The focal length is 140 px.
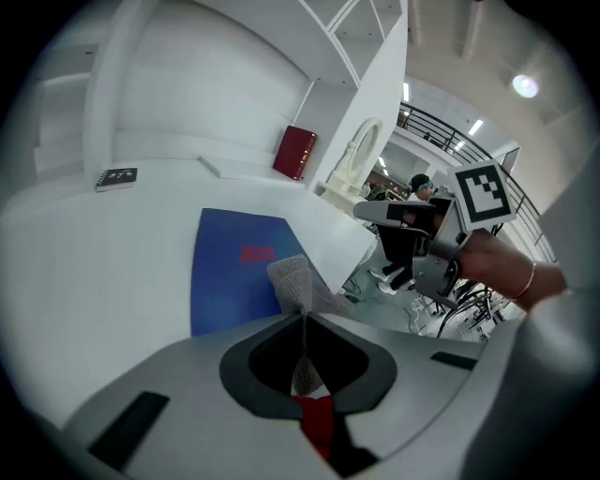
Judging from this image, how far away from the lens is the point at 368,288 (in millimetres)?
1591

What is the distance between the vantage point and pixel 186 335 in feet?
0.254

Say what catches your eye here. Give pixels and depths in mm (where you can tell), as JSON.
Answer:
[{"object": "book", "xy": [231, 273], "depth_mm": 136}, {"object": "cloth", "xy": [292, 278]}]

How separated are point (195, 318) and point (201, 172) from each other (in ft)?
1.267

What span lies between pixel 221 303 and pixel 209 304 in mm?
10

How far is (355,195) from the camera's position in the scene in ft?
4.841

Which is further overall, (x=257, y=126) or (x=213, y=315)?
(x=257, y=126)

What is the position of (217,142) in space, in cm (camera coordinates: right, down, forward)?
(-30.4, -36.0, 41.5)

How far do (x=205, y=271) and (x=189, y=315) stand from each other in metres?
0.046

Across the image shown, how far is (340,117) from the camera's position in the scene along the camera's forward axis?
46.9cm

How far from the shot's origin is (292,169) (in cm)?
61.6

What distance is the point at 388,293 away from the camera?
1675mm

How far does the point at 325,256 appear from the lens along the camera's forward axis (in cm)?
24.5

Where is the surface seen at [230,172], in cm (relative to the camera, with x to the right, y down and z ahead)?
(-20.2, -19.5, 35.8)

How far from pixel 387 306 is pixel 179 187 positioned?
78.14 inches

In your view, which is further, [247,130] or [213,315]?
[247,130]

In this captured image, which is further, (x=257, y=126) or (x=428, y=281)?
(x=257, y=126)

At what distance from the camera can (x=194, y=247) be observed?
0.459ft
